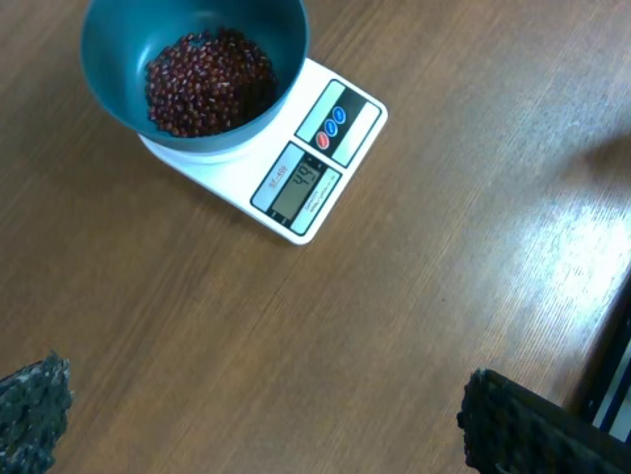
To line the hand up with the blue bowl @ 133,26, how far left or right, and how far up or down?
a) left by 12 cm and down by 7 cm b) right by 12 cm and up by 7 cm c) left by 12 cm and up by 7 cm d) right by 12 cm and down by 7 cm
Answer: c
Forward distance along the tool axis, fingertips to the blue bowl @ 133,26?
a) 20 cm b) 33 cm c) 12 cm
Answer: b
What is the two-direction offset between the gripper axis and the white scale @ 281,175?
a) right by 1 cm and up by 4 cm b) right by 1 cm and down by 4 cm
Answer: b
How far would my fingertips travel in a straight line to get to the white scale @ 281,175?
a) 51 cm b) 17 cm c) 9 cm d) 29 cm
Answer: d
